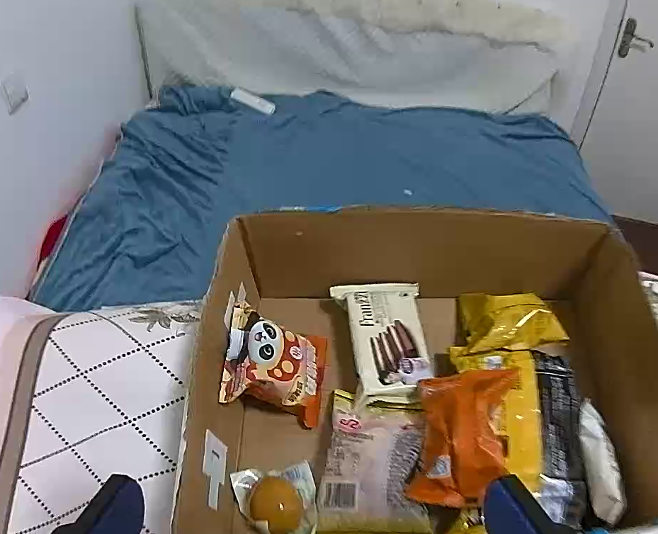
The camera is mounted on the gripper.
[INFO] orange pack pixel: (x=464, y=431)
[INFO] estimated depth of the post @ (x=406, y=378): Not in this picture
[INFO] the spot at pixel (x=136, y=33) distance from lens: 130.4 centimetres
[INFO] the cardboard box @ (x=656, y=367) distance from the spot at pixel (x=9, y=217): 110.0 centimetres
